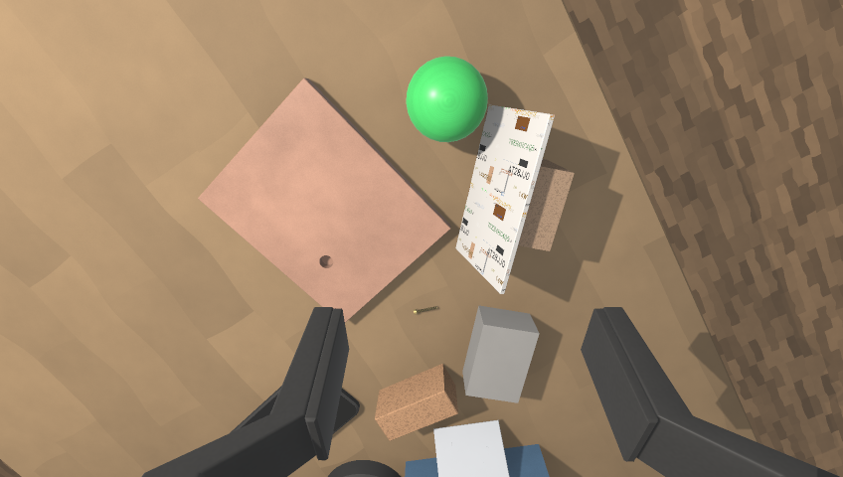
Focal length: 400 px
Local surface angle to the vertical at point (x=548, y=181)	90°
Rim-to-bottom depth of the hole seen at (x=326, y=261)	0.8 centimetres
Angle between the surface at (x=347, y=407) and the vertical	89°
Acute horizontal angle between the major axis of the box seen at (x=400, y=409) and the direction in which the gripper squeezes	27°
